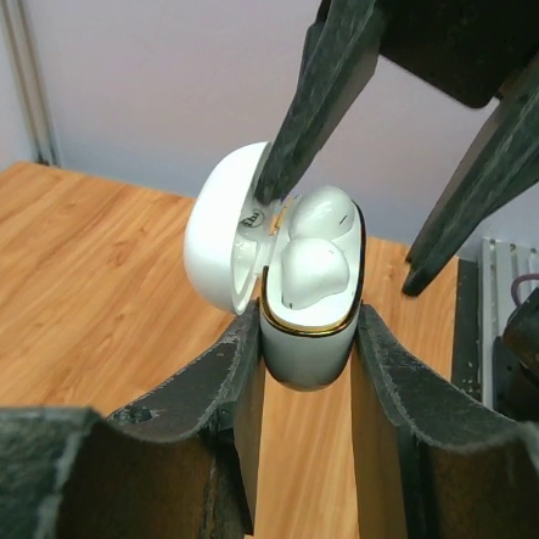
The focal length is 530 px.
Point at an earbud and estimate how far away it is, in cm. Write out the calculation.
Location: (315, 265)
Edges: (281, 273), (349, 273)
Apparent size = 349 - 281 = 68 px
True size ≈ 1.5 cm
Depth = focal length * true size / apparent size = 530 * 1.5 / 68 = 11.7 cm
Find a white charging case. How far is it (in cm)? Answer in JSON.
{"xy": [243, 247], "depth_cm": 11.6}
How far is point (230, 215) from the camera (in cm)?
11.1
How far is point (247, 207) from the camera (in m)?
0.117
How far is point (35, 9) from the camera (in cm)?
75.5
